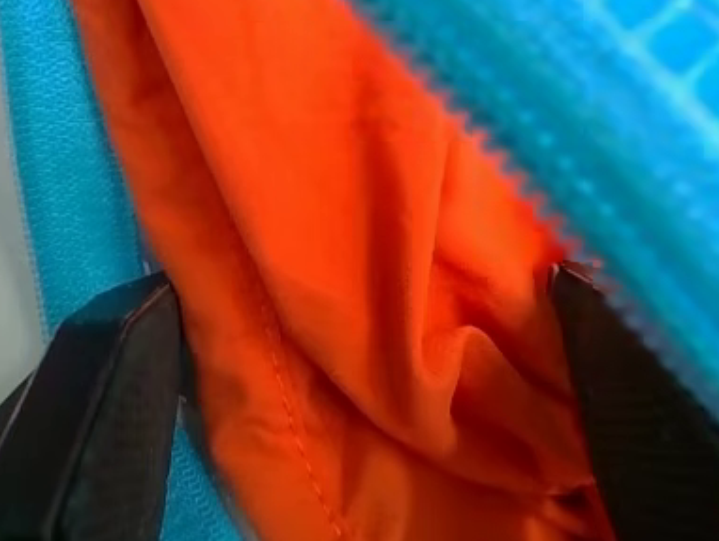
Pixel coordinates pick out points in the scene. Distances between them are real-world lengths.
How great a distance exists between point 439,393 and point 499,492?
0.055 feet

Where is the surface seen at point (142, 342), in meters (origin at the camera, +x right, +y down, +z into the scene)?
(-0.022, 0.007, 0.075)

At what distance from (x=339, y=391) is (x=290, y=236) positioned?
0.021m

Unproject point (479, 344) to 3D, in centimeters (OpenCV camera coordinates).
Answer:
(1.5, 0.9, 9.5)

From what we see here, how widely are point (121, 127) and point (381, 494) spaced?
2.16 inches

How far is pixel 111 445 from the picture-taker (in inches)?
2.66

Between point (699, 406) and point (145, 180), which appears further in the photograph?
point (145, 180)

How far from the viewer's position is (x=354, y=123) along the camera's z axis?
8.9cm

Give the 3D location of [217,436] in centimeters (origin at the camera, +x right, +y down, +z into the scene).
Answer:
(-1.7, 1.9, 8.9)

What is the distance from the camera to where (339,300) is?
0.087m

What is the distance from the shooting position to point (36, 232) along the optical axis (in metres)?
0.087

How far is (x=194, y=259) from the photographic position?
89mm

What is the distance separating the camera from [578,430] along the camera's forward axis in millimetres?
96

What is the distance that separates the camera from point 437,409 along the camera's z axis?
0.089 m

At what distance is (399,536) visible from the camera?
9.1 cm

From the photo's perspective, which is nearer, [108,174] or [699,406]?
[699,406]

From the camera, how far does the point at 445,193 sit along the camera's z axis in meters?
0.095

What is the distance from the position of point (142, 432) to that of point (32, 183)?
0.034m

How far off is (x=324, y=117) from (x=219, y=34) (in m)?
0.016

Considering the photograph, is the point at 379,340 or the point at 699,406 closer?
the point at 699,406
